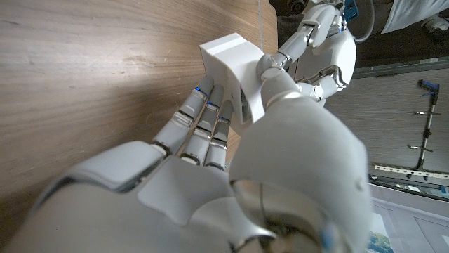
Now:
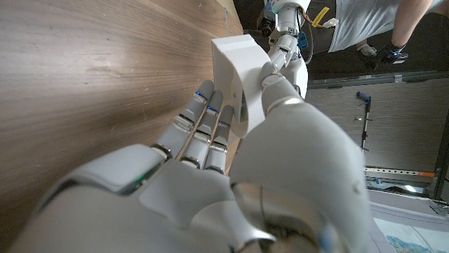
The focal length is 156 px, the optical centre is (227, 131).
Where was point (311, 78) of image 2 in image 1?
[356, 64]
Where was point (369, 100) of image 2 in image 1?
[436, 90]
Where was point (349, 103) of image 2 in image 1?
[407, 94]
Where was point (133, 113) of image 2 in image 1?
[166, 103]
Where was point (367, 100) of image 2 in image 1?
[434, 89]
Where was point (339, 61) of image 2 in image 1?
[394, 43]
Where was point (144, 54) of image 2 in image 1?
[176, 43]
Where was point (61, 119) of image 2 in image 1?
[101, 108]
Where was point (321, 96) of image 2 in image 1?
[368, 86]
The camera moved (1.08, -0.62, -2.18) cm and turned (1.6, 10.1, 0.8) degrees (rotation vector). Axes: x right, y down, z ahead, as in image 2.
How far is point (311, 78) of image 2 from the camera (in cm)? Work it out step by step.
Match in image 1: (356, 64)
Lens distortion: small
Corrected for the turn = (356, 64) rotated by (-1.6, -10.1, -0.8) degrees = (313, 75)
Shift in y = 75 - 78 = -3 px, too small to triangulate
Estimated depth ~ 172.0 cm
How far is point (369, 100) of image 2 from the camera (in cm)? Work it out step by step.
Match in image 1: (436, 90)
Lens distortion: small
Corrected for the turn = (436, 90) rotated by (-1.6, -10.1, -0.8) degrees = (372, 99)
Shift in x = 372 - 369 = 3 px, too small to triangulate
Estimated depth ~ 159.5 cm
